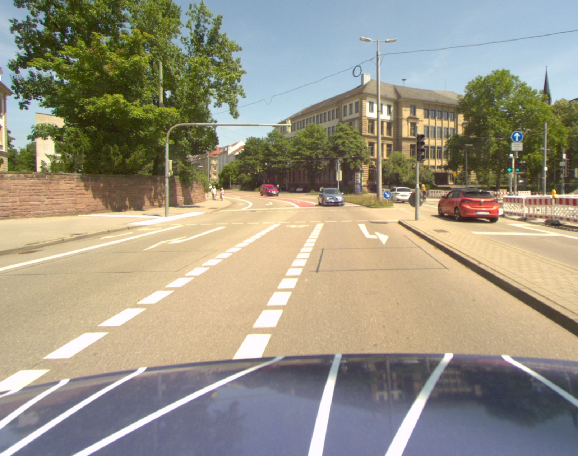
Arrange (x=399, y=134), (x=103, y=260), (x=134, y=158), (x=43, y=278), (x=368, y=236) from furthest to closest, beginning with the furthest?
(x=399, y=134) → (x=134, y=158) → (x=368, y=236) → (x=103, y=260) → (x=43, y=278)

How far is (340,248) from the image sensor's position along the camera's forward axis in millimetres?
8755

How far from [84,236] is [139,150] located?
9.75m

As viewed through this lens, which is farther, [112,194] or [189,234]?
[112,194]

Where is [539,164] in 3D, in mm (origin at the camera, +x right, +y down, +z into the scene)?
(37235, -9181, 42497)

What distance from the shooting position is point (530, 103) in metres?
41.1

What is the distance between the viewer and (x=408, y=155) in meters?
63.3

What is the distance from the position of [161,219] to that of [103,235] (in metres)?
6.39

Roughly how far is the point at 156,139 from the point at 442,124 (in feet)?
204

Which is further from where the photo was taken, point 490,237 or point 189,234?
point 189,234

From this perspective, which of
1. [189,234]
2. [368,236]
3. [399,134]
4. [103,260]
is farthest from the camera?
[399,134]

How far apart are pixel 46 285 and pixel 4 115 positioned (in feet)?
200

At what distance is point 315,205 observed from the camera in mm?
27707

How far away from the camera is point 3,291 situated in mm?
6639

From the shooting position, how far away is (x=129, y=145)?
22.6 metres

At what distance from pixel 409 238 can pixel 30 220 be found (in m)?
18.4

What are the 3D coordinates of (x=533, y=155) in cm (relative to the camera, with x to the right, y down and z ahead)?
(3593, -1040, 4195)

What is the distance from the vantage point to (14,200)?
1779cm

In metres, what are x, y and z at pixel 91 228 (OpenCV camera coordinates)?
(-7.96, -0.10, 15.15)

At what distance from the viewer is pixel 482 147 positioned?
48.0 m

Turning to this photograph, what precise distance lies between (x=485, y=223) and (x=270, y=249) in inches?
395

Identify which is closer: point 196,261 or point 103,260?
point 196,261

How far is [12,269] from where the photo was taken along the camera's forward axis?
8539mm
